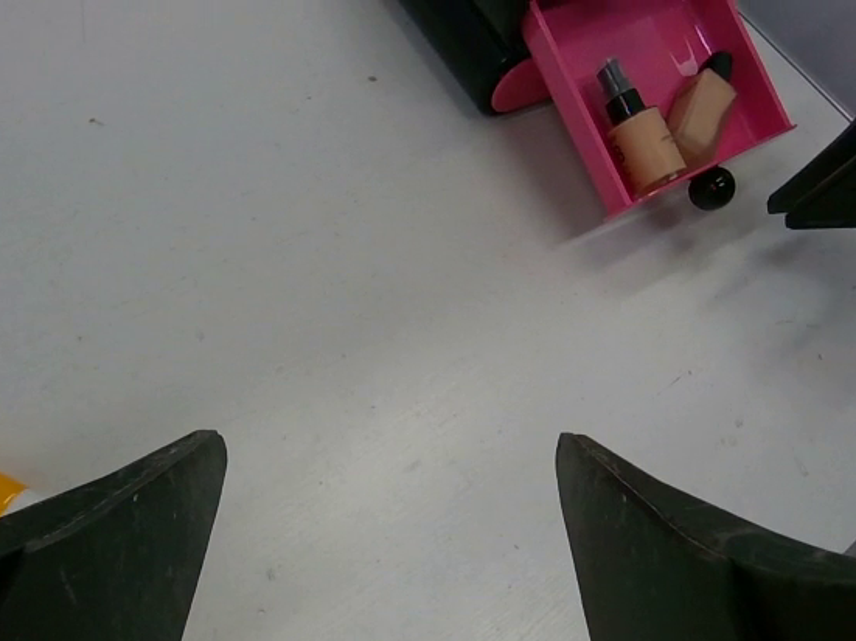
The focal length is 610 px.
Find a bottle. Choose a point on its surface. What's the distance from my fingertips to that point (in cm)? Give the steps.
Where the fingertips would meet: at (387, 447), depth: about 14.9 cm
Bottle: at (647, 151), depth: about 40.6 cm
Forward = object depth - fingertip depth = 40.6 - 14.9 = 25.7 cm
Right of the fingertips: about 16.4 cm
Down from the fingertips: about -16.9 cm
Distance = sqrt(forward^2 + right^2 + down^2) = sqrt(25.7^2 + 16.4^2 + (-16.9)^2) = 34.9 cm
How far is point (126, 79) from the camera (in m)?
0.436
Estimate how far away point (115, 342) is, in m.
0.366
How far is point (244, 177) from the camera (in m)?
0.425
